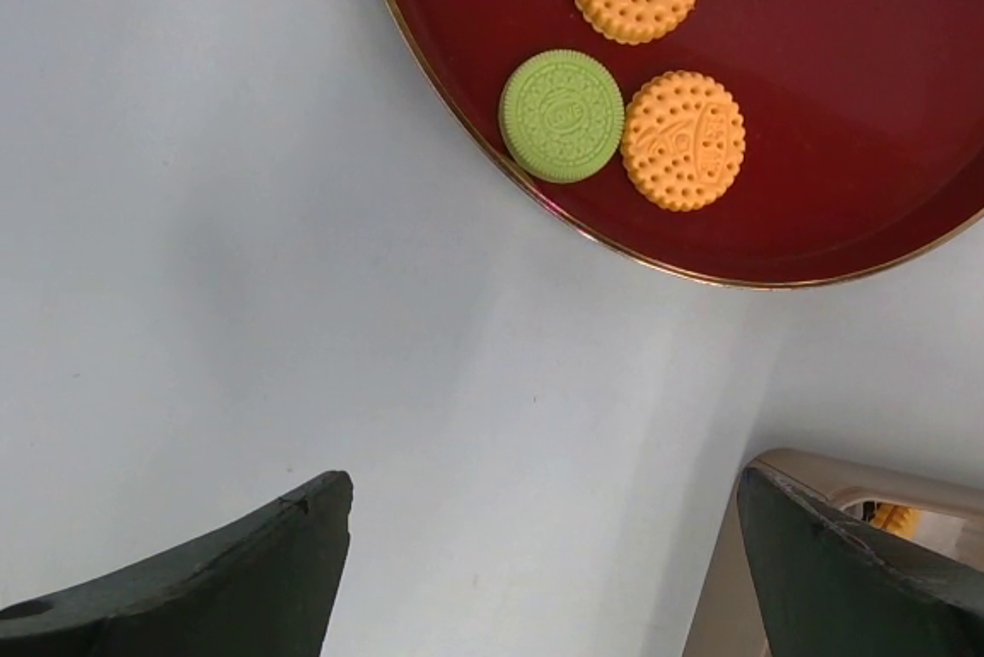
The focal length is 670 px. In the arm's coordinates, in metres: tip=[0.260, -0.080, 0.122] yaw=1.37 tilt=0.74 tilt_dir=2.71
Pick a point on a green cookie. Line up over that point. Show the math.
Green cookie: pixel (563, 111)
Going straight down, the gripper lands at: (485, 405)
Gap right in the picture ≈ 0.027 m
Gap up in the picture ≈ 0.107 m
Picture right, in the arm's axes = (cos(yaw), sin(yaw)) = (cos(1.37), sin(1.37)) = (0.199, 0.980)
Picture up, in the arm's axes = (-sin(yaw), cos(yaw)) = (-0.980, 0.199)
Move = gap right × picture right + gap up × picture up = 0.027 × (0.199, 0.980) + 0.107 × (-0.980, 0.199) = (-0.099, 0.048) m
Goal = tip + move = (0.260, -0.080) + (-0.099, 0.048) = (0.161, -0.032) m
Distance to move = √((-0.099)² + 0.048²) = 0.110 m
Lined up before moving (within 0.02 m)? 0.110 ≥ 0.02, so no
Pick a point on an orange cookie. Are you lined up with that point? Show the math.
Orange cookie: pixel (684, 145)
Going straight down, the gripper lands at: (485, 405)
Gap right in the picture ≈ 0.072 m
Gap up in the picture ≈ 0.096 m
Picture right, in the arm's axes = (cos(yaw), sin(yaw)) = (cos(1.37), sin(1.37)) = (0.199, 0.980)
Picture up, in the arm's axes = (-sin(yaw), cos(yaw)) = (-0.980, 0.199)
Move = gap right × picture right + gap up × picture up = 0.072 × (0.199, 0.980) + 0.096 × (-0.980, 0.199) = (-0.080, 0.090) m
Goal = tip + move = (0.260, -0.080) + (-0.080, 0.090) = (0.180, 0.010) m
Distance to move = √((-0.080)² + 0.090²) = 0.120 m
Lined up (within 0.02 m)? 0.120 ≥ 0.02, so no
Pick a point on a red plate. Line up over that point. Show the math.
Red plate: pixel (899, 110)
Going straight down, the gripper lands at: (485, 405)
Gap right in the picture ≈ 0.168 m
Gap up in the picture ≈ 0.116 m
Picture right, in the arm's axes = (cos(yaw), sin(yaw)) = (cos(1.37), sin(1.37)) = (0.199, 0.980)
Picture up, in the arm's axes = (-sin(yaw), cos(yaw)) = (-0.980, 0.199)
Move = gap right × picture right + gap up × picture up = 0.168 × (0.199, 0.980) + 0.116 × (-0.980, 0.199) = (-0.080, 0.188) m
Goal = tip + move = (0.260, -0.080) + (-0.080, 0.188) = (0.180, 0.108) m
Distance to move = √((-0.080)² + 0.188²) = 0.204 m
Lined up before moving (within 0.02 m)? 0.204 ≥ 0.02, so no
